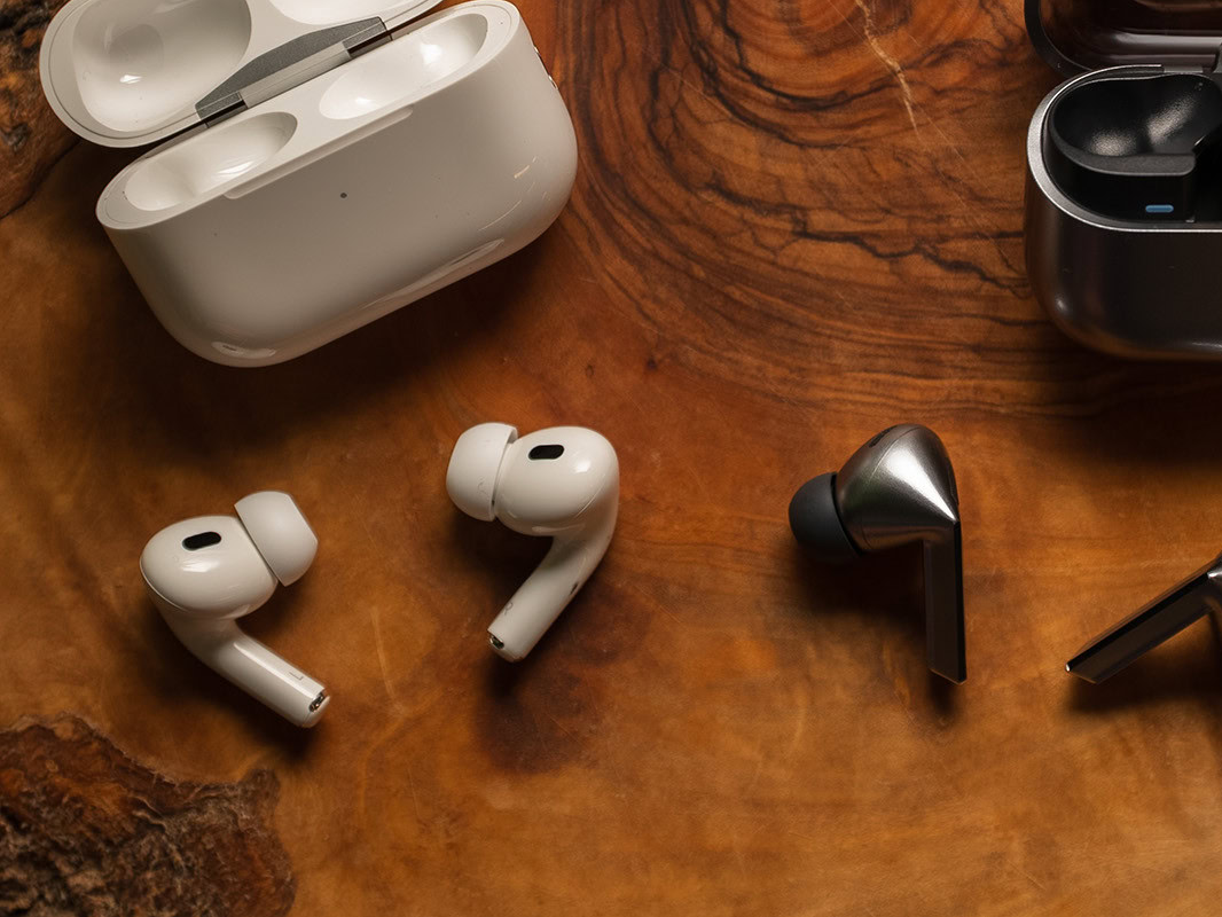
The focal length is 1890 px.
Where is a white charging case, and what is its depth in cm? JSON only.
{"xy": [313, 111], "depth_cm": 24.4}
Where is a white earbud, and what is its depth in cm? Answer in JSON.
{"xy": [233, 589], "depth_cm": 23.4}
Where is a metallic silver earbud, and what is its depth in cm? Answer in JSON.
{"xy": [891, 519], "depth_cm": 23.3}
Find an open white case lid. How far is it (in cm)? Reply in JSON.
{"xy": [259, 0], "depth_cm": 24.8}
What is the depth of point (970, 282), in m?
0.252
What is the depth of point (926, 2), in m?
0.256
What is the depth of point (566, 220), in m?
0.255
